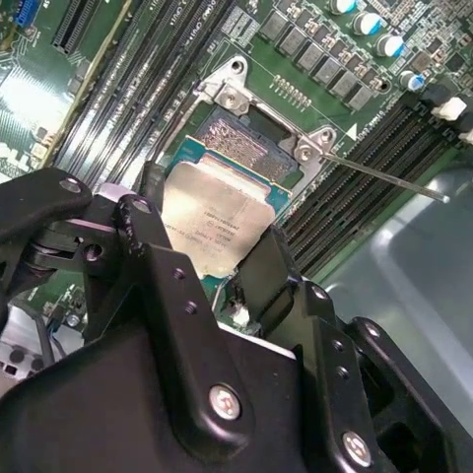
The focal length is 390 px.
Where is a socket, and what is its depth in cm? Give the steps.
Pixel: (250, 149)
Endpoints: (205, 121), (287, 176)
Size in pixels = sqrt((287 - 205)^2 + (176 - 121)^2) = 99 px
True size: about 5.1 cm
Depth = focal length * true size / size in pixels = 390 * 5.1 / 99 = 20.1 cm
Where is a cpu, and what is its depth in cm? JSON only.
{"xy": [217, 218], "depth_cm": 14.5}
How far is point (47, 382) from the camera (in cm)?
5.9
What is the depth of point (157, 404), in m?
0.064
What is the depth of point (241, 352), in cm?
8.5
